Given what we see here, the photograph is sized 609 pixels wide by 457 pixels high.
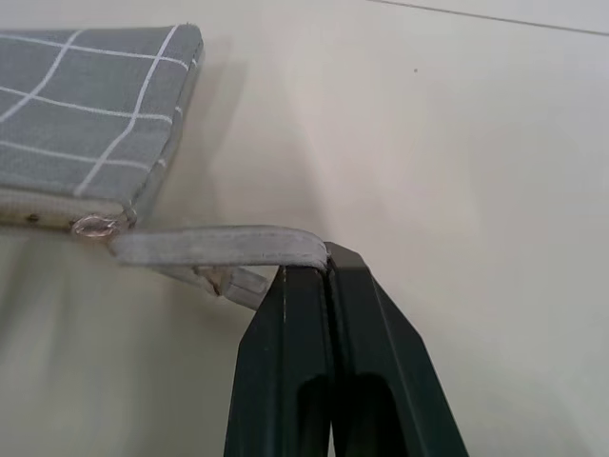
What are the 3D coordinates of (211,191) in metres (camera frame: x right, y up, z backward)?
(-0.034, 0.014, -0.144)

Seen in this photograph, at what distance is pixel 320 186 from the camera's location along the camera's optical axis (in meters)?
0.142

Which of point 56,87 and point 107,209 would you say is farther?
point 56,87

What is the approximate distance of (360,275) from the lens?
7.3cm

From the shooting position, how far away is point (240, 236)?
8.1 cm

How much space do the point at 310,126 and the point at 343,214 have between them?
0.046 meters

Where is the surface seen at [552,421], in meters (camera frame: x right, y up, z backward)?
(0.067, -0.051, -0.098)

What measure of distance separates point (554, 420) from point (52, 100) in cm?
18.8

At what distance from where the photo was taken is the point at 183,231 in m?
0.084

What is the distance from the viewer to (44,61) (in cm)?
14.7

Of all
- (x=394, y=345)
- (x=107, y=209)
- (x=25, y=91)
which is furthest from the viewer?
(x=25, y=91)

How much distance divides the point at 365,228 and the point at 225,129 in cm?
7.5

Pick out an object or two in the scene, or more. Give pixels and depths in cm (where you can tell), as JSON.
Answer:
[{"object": "small metal ring", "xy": [94, 226]}, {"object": "grey pull strap", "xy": [214, 244], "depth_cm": 8.1}]

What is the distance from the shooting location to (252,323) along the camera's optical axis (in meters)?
0.066

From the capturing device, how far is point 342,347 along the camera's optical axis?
60mm

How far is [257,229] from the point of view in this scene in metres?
0.083

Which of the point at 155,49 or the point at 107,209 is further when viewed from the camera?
the point at 155,49

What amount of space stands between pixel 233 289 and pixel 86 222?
0.042 metres
